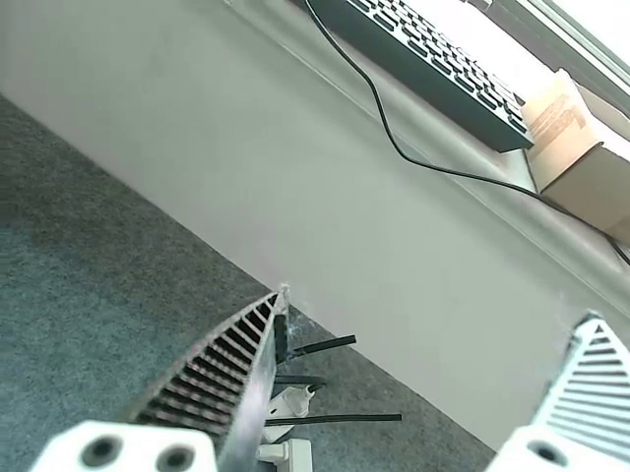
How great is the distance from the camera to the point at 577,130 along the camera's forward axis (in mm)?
294

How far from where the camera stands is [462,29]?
463mm

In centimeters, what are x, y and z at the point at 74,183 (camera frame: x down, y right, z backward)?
(-5.2, -24.0, -44.5)

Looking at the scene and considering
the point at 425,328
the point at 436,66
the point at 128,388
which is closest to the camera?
the point at 436,66

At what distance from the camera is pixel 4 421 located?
30.0 centimetres

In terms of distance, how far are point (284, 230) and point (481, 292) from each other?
0.188m

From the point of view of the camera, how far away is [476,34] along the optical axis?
1.514 ft

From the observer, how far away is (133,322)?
0.390 m

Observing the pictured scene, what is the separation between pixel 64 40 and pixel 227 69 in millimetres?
167

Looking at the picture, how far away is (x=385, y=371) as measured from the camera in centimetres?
50.2

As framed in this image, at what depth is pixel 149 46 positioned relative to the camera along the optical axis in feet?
1.211

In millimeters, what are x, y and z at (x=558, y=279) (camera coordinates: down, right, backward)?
(34, 189, -347)

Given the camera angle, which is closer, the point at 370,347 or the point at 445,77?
the point at 445,77

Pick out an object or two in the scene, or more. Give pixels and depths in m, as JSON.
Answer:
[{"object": "box", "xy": [571, 118], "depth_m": 0.305}, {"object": "keyboard", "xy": [433, 54], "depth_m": 0.300}]

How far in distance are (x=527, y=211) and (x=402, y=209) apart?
0.096 meters

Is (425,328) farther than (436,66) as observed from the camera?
Yes

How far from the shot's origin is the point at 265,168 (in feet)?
1.304

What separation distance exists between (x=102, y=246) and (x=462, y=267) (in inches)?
12.89
